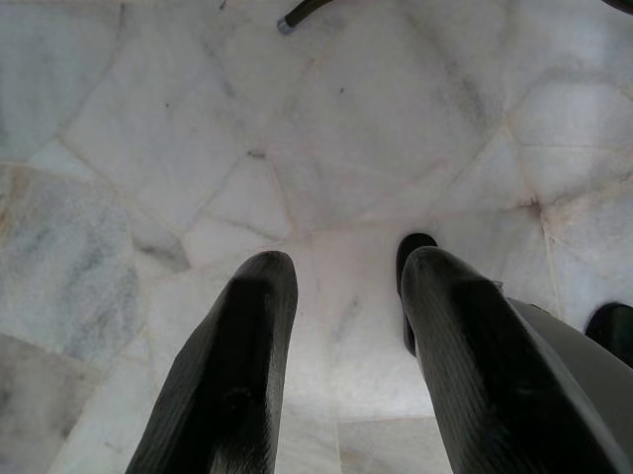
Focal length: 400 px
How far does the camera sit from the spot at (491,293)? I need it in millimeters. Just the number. 71
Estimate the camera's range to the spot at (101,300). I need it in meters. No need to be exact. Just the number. 0.75
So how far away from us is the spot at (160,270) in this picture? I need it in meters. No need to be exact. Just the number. 0.73
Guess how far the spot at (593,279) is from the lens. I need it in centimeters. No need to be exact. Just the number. 63
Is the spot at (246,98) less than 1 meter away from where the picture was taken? Yes
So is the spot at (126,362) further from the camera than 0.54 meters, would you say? Yes
